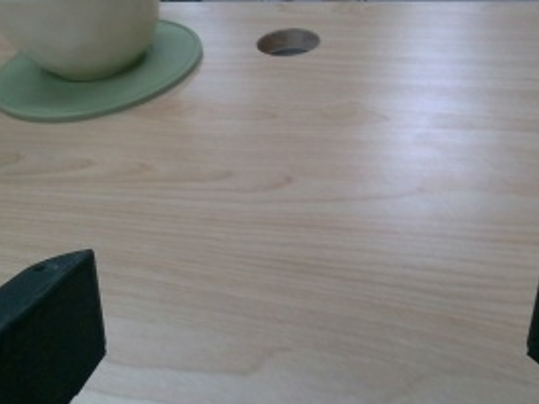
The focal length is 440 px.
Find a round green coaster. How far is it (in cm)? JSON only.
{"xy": [39, 97], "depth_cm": 30.3}
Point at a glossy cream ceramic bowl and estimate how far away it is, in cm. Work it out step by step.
Position in the image: (83, 35)
Edge pixels: (7, 38), (151, 38)
Span in the image = 151 − 7 = 144 px
Actual span ≈ 9.1 cm
Depth = focal length × actual span ÷ span in the image = 440 × 9.1 ÷ 144 = 27.8 cm
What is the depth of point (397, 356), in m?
0.158
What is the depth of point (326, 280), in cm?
18.3
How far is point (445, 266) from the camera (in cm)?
18.2
